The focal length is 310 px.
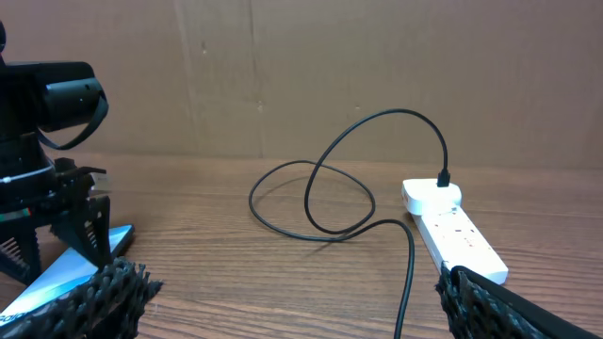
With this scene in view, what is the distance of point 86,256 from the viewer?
0.311 meters

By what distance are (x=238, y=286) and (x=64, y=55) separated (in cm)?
64.0

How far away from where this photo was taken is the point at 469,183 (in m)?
0.528

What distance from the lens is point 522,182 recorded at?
522 mm

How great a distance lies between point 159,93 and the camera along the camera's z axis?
638mm

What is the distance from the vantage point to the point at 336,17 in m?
0.522

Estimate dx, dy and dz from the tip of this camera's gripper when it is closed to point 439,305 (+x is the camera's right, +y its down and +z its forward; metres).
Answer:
(0.141, 0.103, 0.209)

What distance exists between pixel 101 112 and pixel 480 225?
494mm

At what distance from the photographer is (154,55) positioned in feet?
1.984

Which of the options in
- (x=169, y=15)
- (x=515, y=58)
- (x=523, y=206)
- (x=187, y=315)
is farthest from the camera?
(x=169, y=15)

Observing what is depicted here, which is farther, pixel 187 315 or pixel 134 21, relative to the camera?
pixel 134 21

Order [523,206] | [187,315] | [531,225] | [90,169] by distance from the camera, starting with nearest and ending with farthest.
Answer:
[187,315], [90,169], [531,225], [523,206]

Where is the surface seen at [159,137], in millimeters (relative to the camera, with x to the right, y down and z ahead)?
(-310, -70, 681)

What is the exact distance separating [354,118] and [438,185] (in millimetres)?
236

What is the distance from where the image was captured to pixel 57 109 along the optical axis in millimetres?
294

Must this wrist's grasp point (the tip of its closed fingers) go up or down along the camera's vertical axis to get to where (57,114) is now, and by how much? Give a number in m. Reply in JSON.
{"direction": "up", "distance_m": 0.087}

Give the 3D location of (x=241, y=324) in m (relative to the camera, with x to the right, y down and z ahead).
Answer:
(-0.055, 0.150, 0.291)

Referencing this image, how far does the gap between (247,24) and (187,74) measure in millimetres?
159

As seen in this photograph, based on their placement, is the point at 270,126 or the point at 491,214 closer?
the point at 491,214

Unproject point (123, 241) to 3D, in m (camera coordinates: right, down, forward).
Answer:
(-0.226, 0.095, 0.393)

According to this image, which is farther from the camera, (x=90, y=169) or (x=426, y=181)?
(x=426, y=181)

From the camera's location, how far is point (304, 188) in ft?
1.738

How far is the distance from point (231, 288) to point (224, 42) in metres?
0.443

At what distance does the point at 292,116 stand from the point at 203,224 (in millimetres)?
278

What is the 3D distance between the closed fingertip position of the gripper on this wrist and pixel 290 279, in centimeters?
26.3

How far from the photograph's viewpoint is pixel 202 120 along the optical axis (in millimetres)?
646

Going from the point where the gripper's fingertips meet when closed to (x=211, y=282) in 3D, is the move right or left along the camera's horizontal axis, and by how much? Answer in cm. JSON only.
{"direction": "left", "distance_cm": 9.7}
